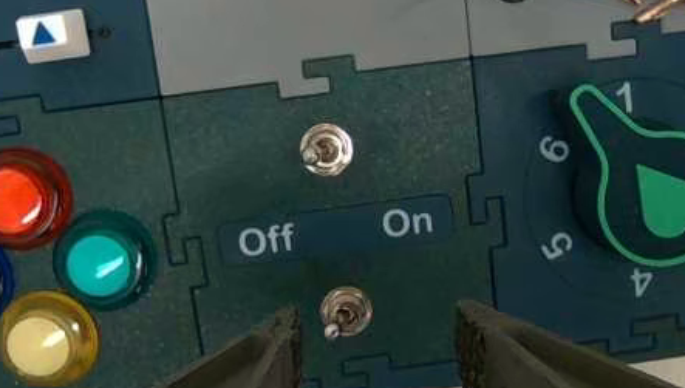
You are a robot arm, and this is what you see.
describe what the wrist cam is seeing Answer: A panel made of interlocking puzzle-like tiles, with two metal toggle switches in the middle and an Off/On label between them. Round colored buttons are on the left and a numbered dial with a green-outlined pointer is on the right. Two dark gripper fingers reach in from the bottom edge.
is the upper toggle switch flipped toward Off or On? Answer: Its lever is tilted left, toward the Off side.
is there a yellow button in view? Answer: Yes, at the lower left.
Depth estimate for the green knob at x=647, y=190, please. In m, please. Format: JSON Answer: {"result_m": 0.205}
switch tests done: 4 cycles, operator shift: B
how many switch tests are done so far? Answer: 4 cycles
